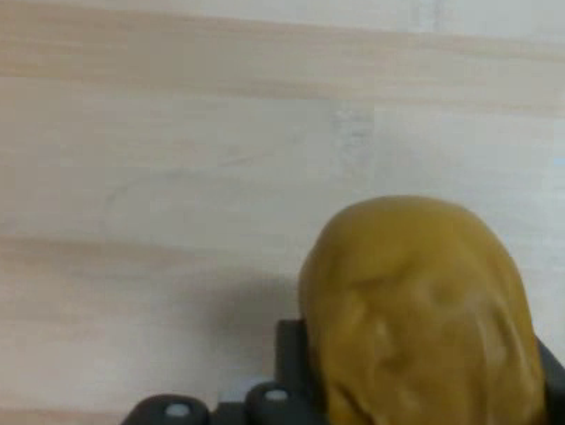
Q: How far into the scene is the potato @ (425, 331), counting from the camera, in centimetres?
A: 14.4 centimetres
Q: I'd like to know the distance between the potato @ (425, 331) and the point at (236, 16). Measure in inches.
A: 5.9 inches
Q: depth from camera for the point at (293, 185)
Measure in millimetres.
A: 255 millimetres
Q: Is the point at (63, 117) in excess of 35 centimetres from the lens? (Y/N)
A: N
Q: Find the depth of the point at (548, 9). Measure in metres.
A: 0.273 metres
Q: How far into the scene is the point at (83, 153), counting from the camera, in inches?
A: 9.9 inches
